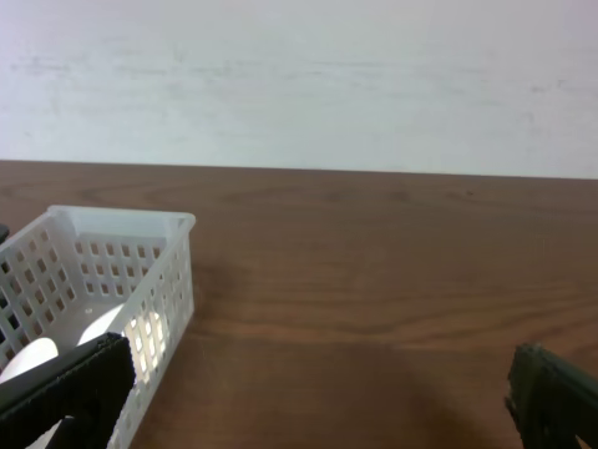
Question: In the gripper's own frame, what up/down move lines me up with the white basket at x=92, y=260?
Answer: down: 9.5 centimetres

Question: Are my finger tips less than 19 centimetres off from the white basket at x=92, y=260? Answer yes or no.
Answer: no

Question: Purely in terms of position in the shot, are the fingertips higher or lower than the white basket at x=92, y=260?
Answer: lower

